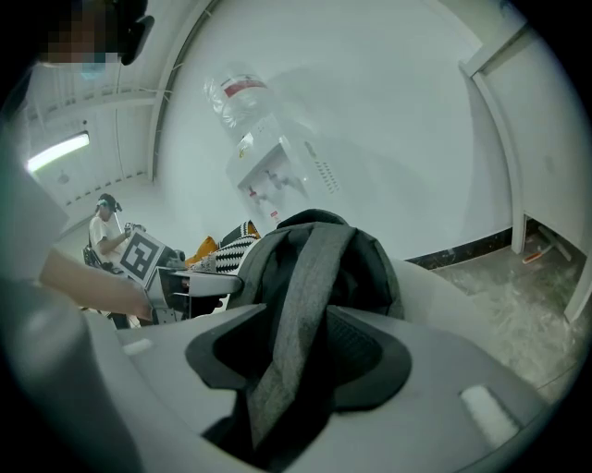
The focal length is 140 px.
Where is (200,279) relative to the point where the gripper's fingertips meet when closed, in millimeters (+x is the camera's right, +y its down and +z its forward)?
(-138, 11, 75)

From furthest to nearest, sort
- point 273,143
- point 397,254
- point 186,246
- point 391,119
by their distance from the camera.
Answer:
point 186,246, point 397,254, point 391,119, point 273,143

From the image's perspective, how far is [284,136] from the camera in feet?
1.062

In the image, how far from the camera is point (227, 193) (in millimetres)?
1041

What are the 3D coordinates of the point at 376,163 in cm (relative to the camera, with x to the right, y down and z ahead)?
(31.8, -29.9, 48.4)

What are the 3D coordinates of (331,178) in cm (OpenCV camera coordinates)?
(13.1, -22.1, 50.1)

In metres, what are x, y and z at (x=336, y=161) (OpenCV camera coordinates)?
(0.172, -0.334, 0.562)

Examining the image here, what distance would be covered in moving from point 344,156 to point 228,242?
3.794ft

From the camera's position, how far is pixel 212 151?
93.8 cm

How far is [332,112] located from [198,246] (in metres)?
2.282

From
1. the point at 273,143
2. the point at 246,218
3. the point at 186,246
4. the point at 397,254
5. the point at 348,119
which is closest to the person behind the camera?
the point at 273,143

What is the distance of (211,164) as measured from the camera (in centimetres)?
100.5

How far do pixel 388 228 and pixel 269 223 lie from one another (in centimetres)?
51.4

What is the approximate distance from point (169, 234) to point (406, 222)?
3.517 meters

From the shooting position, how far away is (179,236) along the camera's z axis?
2.306 metres

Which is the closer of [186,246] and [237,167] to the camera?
[237,167]

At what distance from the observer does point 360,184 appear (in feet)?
1.815

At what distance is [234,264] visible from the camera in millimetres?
721

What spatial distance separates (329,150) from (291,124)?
0.242 m

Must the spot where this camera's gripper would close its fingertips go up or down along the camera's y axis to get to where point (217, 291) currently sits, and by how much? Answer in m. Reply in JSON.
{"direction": "down", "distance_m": 0.030}

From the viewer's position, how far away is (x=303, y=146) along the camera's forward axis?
38.9cm

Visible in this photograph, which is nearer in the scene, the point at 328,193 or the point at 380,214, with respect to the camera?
the point at 328,193

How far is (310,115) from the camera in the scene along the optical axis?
1.693 ft

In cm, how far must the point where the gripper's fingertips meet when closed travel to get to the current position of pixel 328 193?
39.9

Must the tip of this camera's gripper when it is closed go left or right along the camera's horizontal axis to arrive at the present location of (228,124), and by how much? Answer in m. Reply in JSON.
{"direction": "left", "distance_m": 0.262}

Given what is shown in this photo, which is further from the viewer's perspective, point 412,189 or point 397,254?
point 397,254

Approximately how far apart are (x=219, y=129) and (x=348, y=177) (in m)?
0.983
